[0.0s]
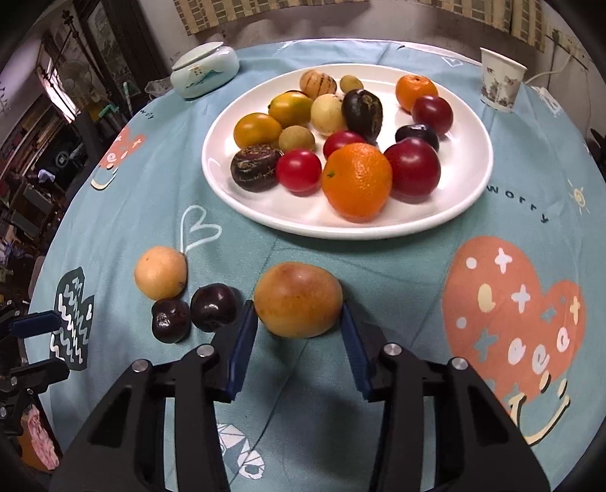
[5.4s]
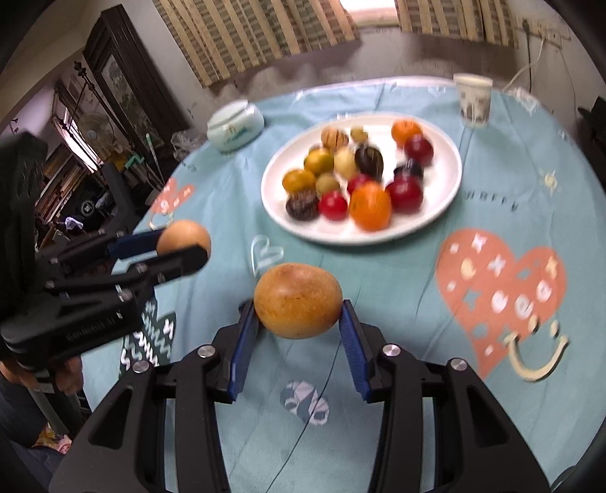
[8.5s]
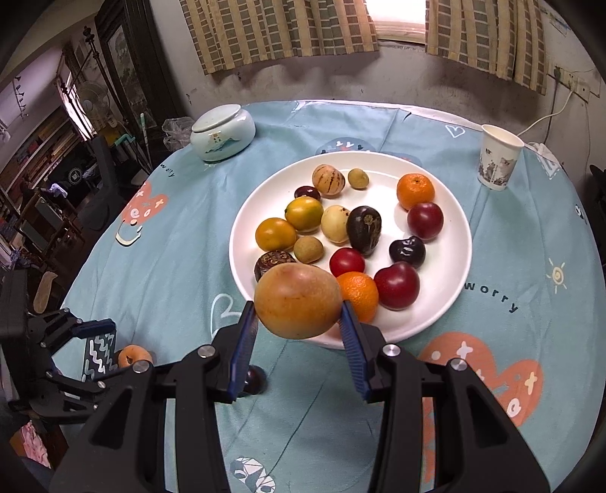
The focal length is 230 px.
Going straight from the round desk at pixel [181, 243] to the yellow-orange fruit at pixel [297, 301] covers 267 mm.
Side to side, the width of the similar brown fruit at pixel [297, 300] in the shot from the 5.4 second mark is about 41 mm.
